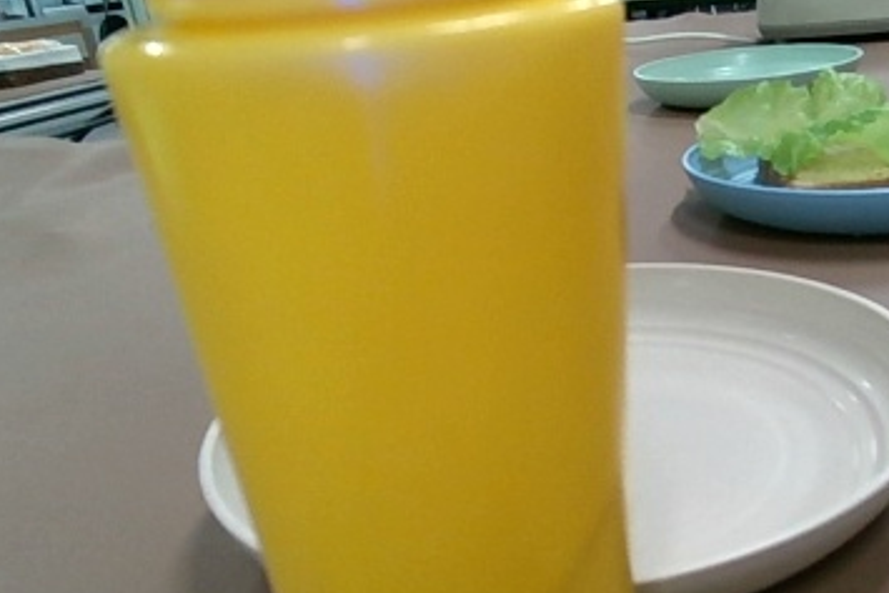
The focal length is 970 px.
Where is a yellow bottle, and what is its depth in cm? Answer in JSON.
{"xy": [371, 111], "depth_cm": 6.3}
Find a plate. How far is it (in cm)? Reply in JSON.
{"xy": [782, 406], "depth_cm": 28.5}
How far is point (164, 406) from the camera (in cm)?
34.9
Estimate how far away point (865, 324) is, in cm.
29.2
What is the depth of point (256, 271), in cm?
6.8
